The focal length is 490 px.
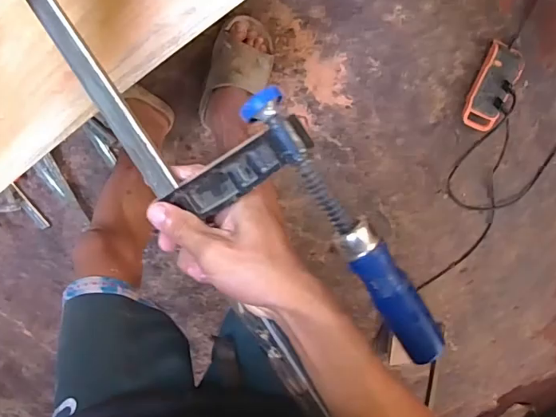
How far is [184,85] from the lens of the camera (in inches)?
38.28

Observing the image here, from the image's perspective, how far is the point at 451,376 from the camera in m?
1.721

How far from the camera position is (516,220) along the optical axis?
4.226 feet

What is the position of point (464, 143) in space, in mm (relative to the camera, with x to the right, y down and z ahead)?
(454, -141, 1114)

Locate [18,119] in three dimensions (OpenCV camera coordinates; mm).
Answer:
(-304, -105, 518)

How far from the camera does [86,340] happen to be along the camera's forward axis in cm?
56.3

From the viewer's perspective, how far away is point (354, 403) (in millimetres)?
343

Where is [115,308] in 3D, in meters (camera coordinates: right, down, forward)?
(-0.201, 0.129, 0.590)

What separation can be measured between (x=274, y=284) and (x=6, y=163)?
429mm

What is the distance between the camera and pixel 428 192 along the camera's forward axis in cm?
121.8

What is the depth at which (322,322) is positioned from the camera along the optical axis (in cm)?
32.6

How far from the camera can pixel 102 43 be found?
0.475m

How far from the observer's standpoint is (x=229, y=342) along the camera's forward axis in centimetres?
57.3
